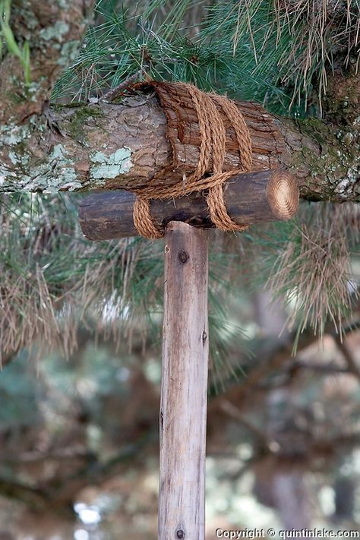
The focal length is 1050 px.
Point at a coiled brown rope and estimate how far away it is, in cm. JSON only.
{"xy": [203, 165], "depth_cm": 167.7}
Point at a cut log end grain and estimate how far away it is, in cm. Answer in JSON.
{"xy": [282, 194], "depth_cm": 165.9}
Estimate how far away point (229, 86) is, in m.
2.092
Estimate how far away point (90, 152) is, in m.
1.594
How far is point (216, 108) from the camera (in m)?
1.704
